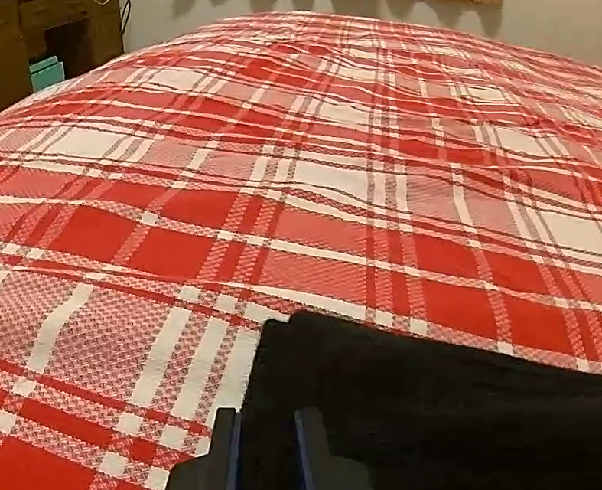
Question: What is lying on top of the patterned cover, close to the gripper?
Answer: A dark piece of fabric is lying on the cover next to the gripper.

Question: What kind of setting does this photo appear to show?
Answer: It appears to be a bedroom, with a bed filling most of the view.

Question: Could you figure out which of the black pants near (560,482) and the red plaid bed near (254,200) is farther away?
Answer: The red plaid bed is the more distant one.

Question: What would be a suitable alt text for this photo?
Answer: A gripper reaches toward a piece of black fabric lying on a red and white plaid bedspread.

